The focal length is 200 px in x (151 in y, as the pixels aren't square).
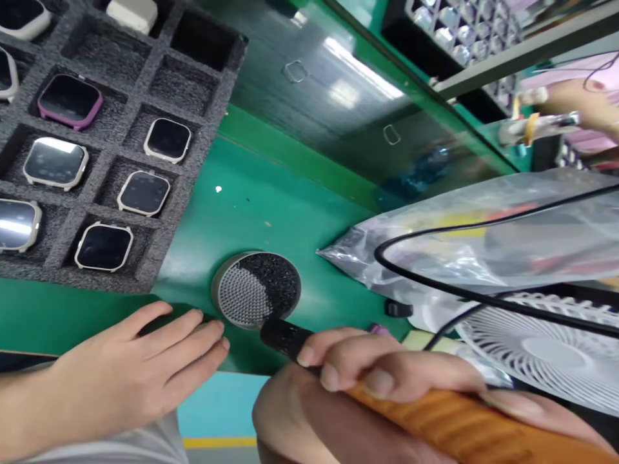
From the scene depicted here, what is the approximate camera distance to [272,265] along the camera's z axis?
26.1cm

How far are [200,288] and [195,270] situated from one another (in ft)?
0.09

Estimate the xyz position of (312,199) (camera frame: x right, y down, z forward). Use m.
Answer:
(0.003, -0.060, 0.340)

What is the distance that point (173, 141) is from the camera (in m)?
0.18

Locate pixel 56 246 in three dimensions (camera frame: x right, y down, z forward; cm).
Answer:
(-16.1, 1.6, 8.0)

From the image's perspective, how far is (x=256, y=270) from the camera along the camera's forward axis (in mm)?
249

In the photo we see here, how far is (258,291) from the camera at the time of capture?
256 millimetres

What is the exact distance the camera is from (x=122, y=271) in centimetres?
12.6

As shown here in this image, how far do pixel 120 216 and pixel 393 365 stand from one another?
8.34 inches

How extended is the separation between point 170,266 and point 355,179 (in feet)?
1.16

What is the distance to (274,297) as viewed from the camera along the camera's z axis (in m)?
0.27

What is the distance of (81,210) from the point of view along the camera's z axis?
0.303 feet

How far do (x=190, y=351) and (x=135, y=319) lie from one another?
0.187ft

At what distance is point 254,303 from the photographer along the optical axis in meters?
0.25

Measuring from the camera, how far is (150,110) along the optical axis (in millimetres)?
144

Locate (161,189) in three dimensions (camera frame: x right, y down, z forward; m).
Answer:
(-0.114, -0.049, 0.144)

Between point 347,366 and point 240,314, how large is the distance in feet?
0.39
